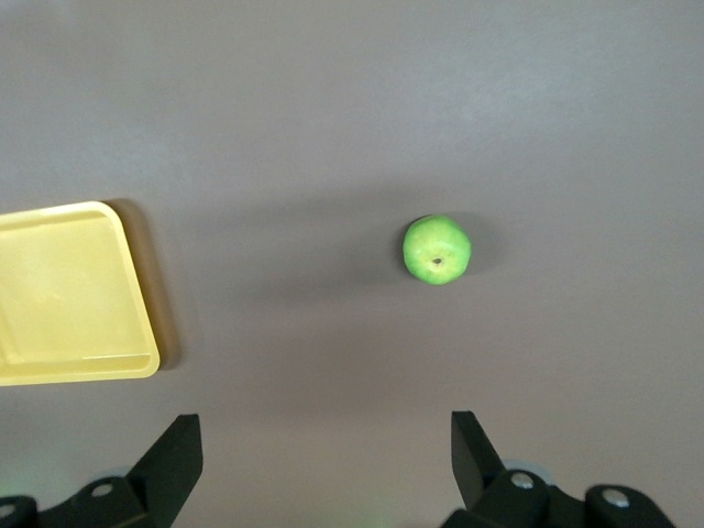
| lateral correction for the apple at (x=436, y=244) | Right |
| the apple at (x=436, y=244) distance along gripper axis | 30.9 cm |
